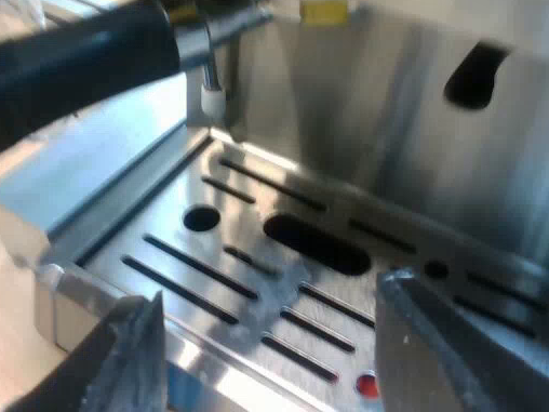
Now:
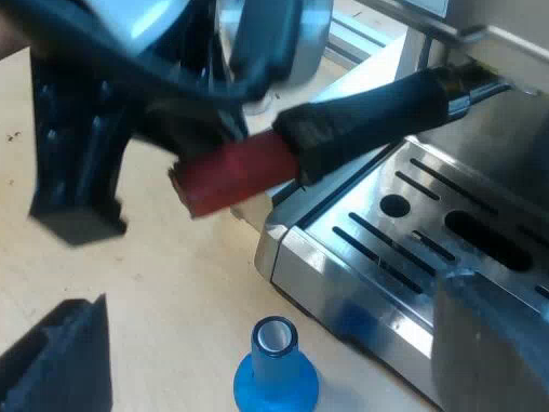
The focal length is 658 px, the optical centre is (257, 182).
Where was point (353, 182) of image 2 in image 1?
[150, 197]
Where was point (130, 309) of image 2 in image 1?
out of view
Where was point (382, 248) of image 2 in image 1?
[185, 274]
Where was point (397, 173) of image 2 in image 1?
[203, 179]
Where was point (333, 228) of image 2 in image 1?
[123, 259]
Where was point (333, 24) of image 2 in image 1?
hidden
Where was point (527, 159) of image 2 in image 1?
[347, 138]
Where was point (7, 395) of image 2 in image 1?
on the gripper
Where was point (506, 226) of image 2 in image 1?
[336, 223]
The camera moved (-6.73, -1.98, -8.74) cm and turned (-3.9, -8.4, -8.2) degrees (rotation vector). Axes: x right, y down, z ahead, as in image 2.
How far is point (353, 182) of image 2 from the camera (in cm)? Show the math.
Same point in image 1: (150, 197)
Lens distortion: small
With the camera's turn undone = (150, 197) rotated by (3.9, 8.4, 8.2) degrees = (249, 144)
Parallax in x = 249 - 353 = -104 px
Pixels from centre = 249 - 257 = -8 px
Depth = (focal length * move right - pixels from centre * move ahead) / parallax = (658 * (-6.73) - (-8) * (-8.74)) / (-104) = (-4428.34 - 69.92) / (-104) = -4498.26 / (-104) = 43.3 cm
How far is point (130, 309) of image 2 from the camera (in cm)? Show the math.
Same point in image 1: out of view, so can't triangulate
Depth by eye ~ 44.1 cm
